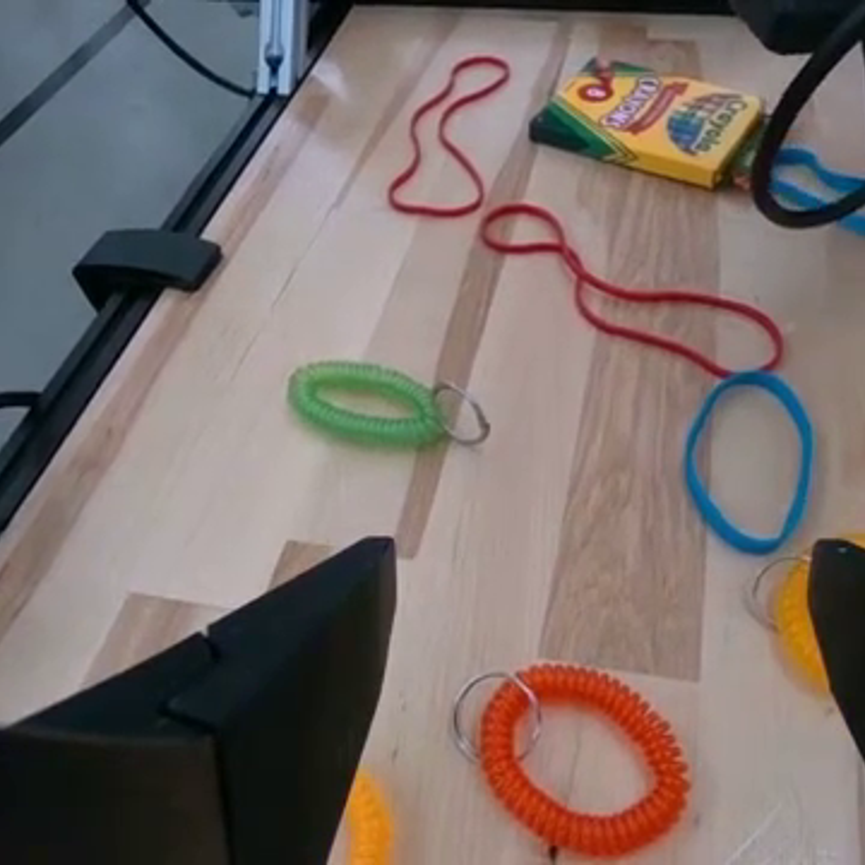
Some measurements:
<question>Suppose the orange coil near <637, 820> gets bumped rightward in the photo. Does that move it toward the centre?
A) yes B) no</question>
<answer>B)</answer>
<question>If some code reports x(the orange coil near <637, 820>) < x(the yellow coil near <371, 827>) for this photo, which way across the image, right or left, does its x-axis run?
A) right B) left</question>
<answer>B)</answer>
